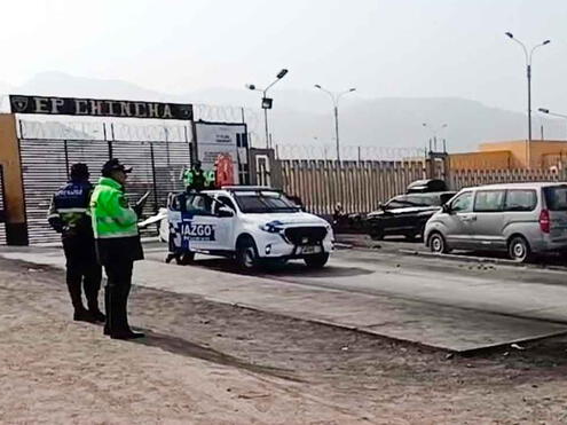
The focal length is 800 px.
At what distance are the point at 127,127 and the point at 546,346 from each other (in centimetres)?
1913

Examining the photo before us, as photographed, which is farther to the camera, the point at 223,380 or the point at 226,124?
the point at 226,124

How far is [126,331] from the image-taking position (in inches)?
335

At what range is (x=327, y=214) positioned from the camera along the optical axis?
88.6 feet

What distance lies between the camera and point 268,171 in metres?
26.9

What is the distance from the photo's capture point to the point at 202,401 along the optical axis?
5.86 metres

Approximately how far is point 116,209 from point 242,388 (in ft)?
9.61

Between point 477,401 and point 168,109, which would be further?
point 168,109

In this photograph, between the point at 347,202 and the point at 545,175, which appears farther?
the point at 545,175

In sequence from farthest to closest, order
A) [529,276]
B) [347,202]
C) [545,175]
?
[545,175]
[347,202]
[529,276]

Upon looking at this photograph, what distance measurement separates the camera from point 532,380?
6.94 meters

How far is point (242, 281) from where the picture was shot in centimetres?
1399

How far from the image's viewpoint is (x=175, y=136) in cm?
2637

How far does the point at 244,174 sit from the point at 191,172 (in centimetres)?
634

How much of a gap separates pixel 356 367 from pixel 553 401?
1981 mm

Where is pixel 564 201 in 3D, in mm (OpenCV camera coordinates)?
(5733, -234, 16344)

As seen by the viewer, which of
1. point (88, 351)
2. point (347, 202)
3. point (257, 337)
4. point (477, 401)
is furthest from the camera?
point (347, 202)

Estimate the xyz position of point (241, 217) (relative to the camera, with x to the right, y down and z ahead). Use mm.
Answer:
(-838, 91, 15742)

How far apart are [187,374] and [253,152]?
2042cm

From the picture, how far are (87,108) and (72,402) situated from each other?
19.6 meters

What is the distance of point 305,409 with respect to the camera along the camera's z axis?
5.81 metres

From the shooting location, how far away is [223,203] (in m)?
16.2

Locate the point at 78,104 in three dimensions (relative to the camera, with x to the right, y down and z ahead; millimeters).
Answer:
(-6211, -3262, 24075)
